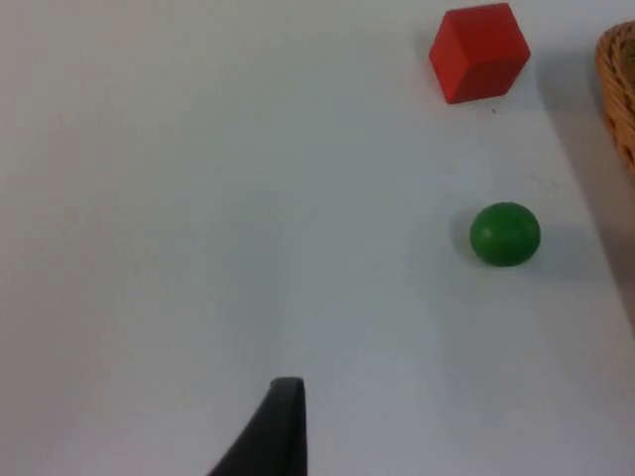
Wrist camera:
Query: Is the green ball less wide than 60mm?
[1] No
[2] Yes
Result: [2]
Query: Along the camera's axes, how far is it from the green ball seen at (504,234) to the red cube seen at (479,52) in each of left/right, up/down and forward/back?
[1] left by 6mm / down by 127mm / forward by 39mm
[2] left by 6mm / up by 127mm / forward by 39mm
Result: [2]
